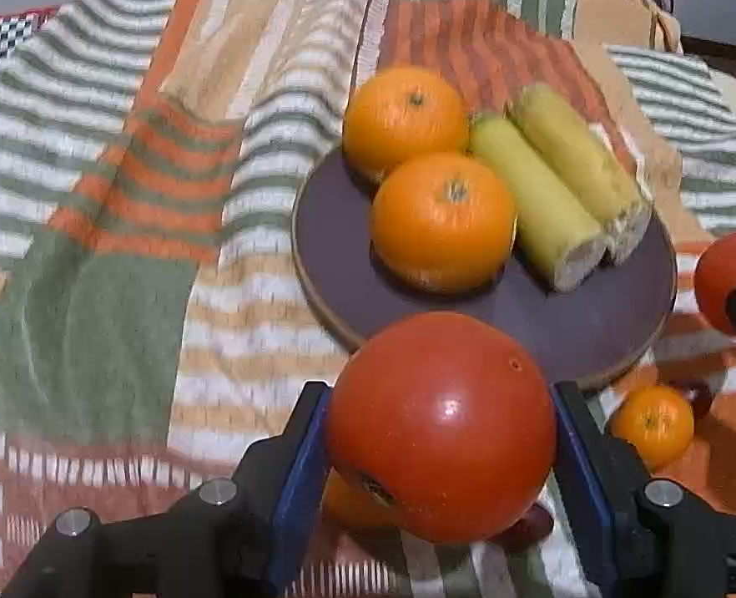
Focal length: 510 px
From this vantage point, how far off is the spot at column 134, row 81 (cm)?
32.6
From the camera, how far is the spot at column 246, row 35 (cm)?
35.4
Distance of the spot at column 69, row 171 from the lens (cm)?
27.6
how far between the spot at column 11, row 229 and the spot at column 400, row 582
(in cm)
27.5
